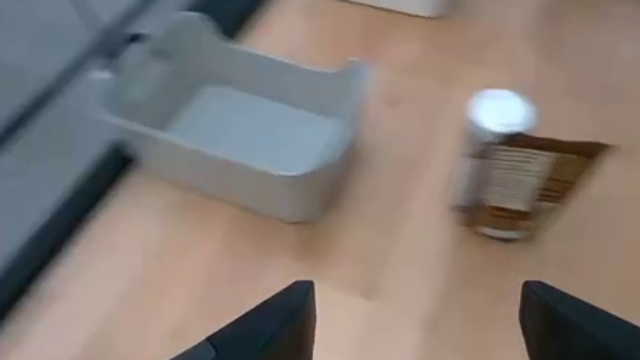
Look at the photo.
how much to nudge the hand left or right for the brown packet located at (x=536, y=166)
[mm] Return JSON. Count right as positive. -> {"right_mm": 104}
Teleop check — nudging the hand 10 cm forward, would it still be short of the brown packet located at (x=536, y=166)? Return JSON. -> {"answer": true}
